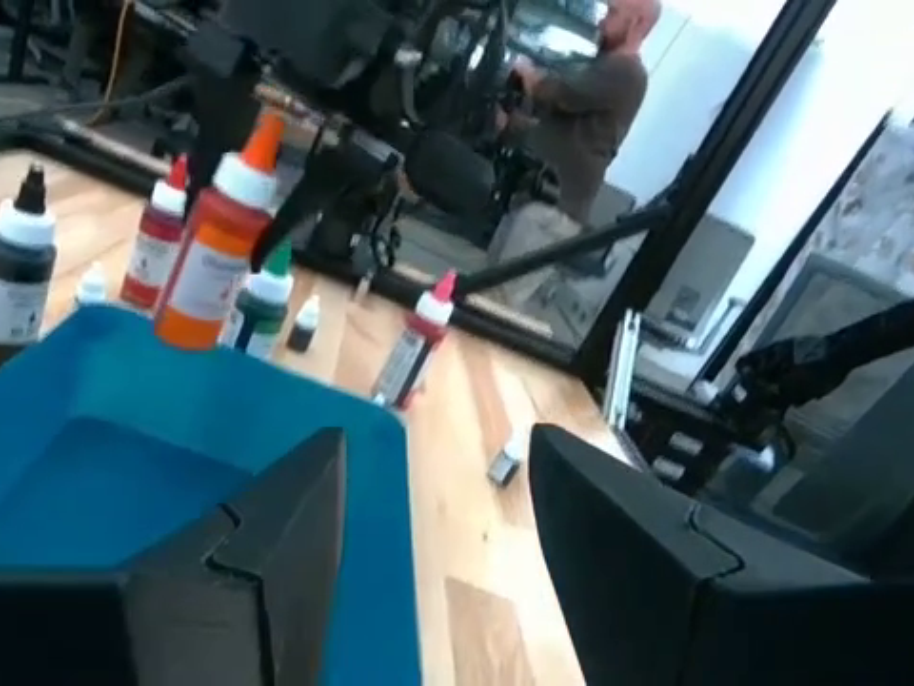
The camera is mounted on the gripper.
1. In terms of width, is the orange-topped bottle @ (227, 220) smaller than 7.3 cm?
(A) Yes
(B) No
(A)
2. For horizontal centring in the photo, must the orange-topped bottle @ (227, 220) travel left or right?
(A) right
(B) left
(A)
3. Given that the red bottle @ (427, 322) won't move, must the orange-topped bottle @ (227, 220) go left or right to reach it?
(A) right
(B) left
(A)
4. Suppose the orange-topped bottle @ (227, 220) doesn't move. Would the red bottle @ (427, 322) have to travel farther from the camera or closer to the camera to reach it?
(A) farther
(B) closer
(B)
